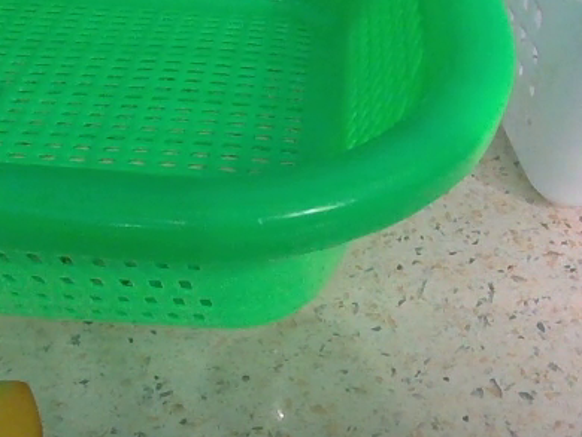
In this image, the depth of pixel x=217, y=431 is roughly 0.166m.
Straight-line distance, pixel x=217, y=431 to pixel x=297, y=133: 0.124m.
The vector from pixel x=121, y=319 to pixel x=505, y=227 has a length of 0.139m.
The distance between the lens and pixel x=439, y=35 is 0.134m.
From the camera's viewpoint, the closer of pixel x=121, y=319 and pixel x=505, y=227 is pixel x=121, y=319.
